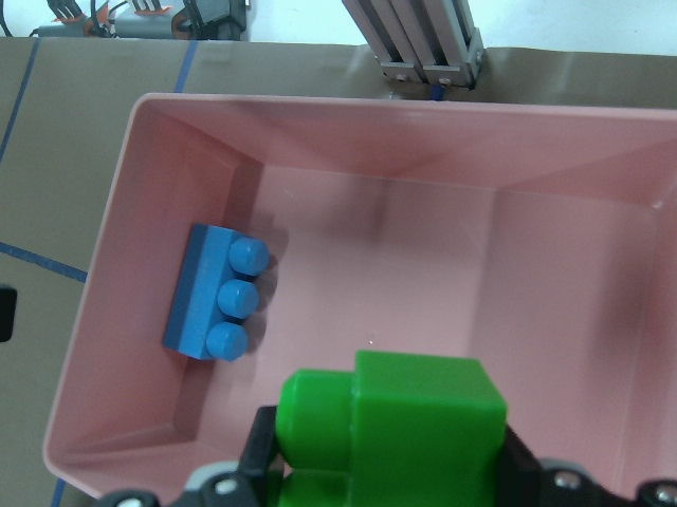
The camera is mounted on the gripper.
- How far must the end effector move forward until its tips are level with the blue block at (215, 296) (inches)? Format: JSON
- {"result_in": 7.7}
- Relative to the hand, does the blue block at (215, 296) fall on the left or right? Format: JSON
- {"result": "left"}
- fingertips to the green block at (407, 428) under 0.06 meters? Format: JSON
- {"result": true}
